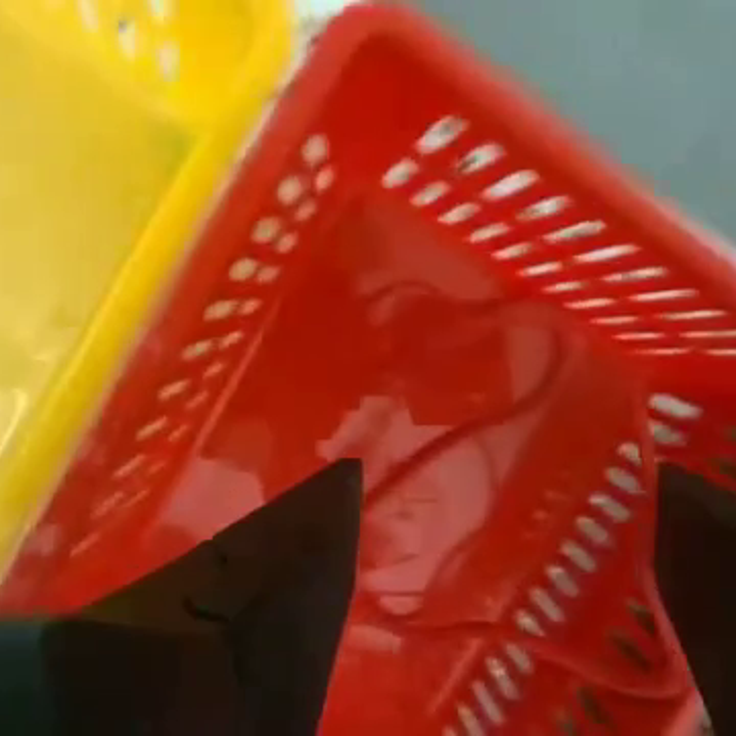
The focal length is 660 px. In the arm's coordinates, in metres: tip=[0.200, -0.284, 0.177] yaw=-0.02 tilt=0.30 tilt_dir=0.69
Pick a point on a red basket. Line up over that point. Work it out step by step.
Red basket: pixel (450, 315)
Where the gripper would land: (449, 414)
Offset right in the image ~ 0.001 m
Offset up in the image ~ 0.024 m
Image right, in the arm's axes = (cos(yaw), sin(yaw)) = (cos(-0.02), sin(-0.02)) = (1.000, -0.020)
Image up, in the arm's axes = (-sin(yaw), cos(yaw)) = (0.020, 1.000)
Move = offset right * image right + offset up * image up = 0.001 * (1.000, -0.020) + 0.024 * (0.020, 1.000) = (0.001, 0.024) m
Goal = tip + move = (0.200, -0.284) + (0.001, 0.024) = (0.201, -0.260) m
Length of the move = sqrt(0.001**2 + 0.024**2) = 0.024 m
Already lined up (within 0.02 m)? 0.024 >= 0.02, so no
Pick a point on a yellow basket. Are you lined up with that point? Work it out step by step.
Yellow basket: pixel (29, 125)
Where the gripper would land: (449, 414)
Offset right in the image ~ -0.082 m
Offset up in the image ~ 0.061 m
Image right, in the arm's axes = (cos(yaw), sin(yaw)) = (cos(-0.02), sin(-0.02)) = (1.000, -0.020)
Image up, in the arm's axes = (-sin(yaw), cos(yaw)) = (0.020, 1.000)
Move = offset right * image right + offset up * image up = -0.082 * (1.000, -0.020) + 0.061 * (0.020, 1.000) = (-0.081, 0.063) m
Goal = tip + move = (0.200, -0.284) + (-0.081, 0.063) = (0.119, -0.221) m
Length of the move = sqrt((-0.081)**2 + 0.063**2) = 0.103 m
Lined up (within 0.02 m)? 0.103 >= 0.02, so no
